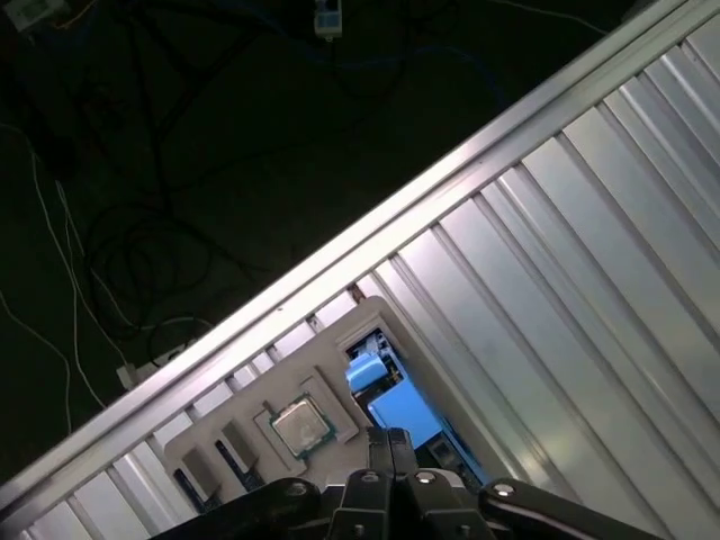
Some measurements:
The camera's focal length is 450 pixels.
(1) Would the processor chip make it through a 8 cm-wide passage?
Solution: Yes
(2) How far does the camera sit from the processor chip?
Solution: About 32.3 cm
